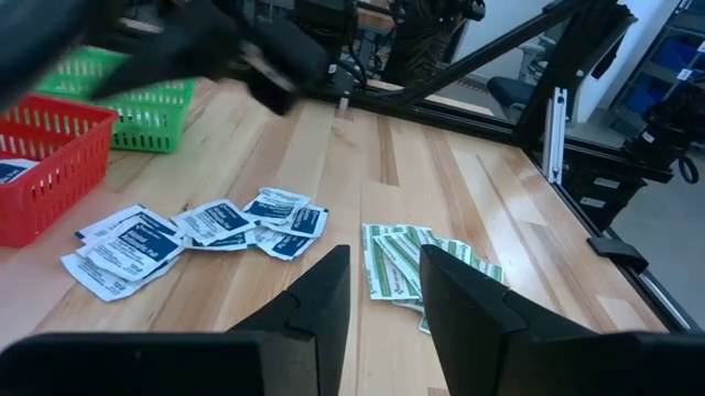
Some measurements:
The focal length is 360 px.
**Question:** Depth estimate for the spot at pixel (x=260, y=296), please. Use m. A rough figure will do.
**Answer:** 0.24 m

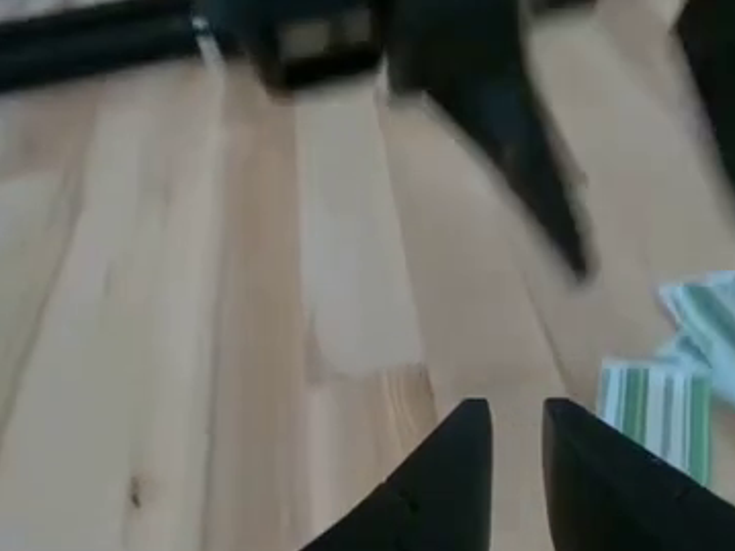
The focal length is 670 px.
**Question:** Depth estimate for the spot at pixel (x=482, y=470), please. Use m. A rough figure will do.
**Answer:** 0.08 m

